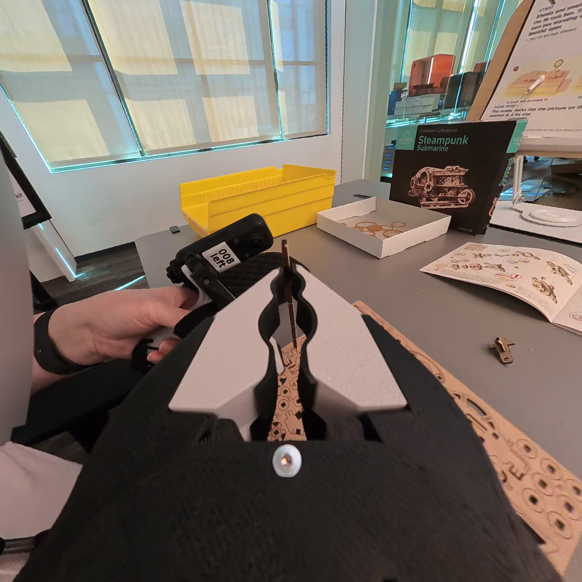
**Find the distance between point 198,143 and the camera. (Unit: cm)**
249.1 cm.

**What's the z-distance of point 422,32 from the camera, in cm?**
336.7 cm.

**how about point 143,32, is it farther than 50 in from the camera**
Yes.

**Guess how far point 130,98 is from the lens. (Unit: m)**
2.082 m.

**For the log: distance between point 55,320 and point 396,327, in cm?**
33.5 cm.

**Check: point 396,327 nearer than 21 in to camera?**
Yes.

